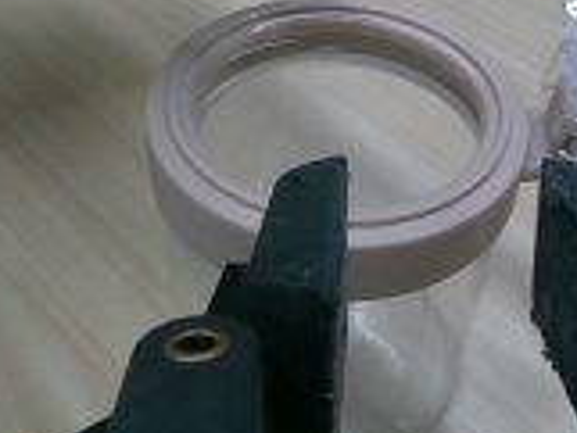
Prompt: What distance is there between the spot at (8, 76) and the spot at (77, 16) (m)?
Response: 0.047

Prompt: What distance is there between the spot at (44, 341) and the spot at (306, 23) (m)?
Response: 0.120

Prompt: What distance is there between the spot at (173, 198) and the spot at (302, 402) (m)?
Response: 0.080

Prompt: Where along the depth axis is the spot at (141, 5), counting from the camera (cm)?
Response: 34.9

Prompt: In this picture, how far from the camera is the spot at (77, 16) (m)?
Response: 0.344

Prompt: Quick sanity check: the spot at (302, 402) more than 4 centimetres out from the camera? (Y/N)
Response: Y

